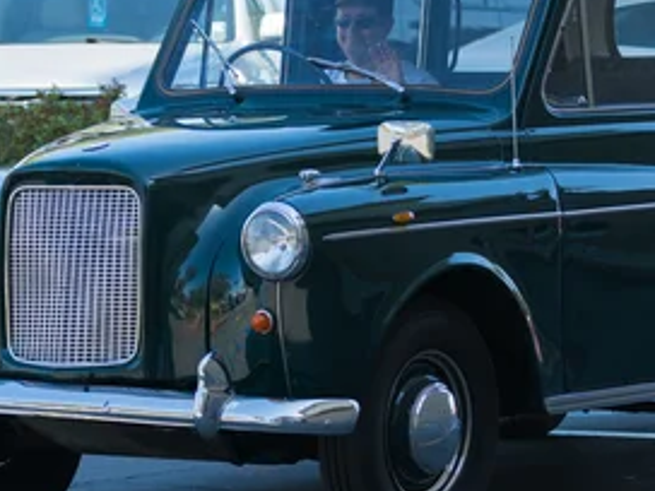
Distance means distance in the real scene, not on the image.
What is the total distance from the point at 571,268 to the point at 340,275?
104 centimetres

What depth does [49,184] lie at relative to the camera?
780 centimetres

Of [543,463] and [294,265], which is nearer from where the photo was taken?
[294,265]

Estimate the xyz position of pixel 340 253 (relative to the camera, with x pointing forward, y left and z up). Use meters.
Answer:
(7.40, -0.04, -0.02)

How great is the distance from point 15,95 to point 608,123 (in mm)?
7497

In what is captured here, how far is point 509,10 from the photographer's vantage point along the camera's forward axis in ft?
27.8

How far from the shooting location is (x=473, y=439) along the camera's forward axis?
7.95 metres

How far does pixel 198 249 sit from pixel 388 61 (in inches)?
53.8

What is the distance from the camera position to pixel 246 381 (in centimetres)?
739

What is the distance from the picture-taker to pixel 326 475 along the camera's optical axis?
7.55 m

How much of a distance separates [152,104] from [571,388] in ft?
6.16

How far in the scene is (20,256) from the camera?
7845 millimetres

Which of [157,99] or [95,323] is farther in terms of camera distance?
[157,99]

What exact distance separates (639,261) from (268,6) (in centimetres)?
167

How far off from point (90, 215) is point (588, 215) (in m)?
1.60

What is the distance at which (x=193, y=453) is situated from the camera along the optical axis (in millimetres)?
7627

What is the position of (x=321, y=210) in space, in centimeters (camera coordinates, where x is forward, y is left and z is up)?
(737, 2, 10)

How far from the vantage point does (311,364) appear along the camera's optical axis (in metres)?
7.36

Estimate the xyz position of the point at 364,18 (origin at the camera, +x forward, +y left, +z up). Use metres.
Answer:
(8.69, -0.12, 0.75)

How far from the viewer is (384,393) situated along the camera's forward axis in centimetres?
758
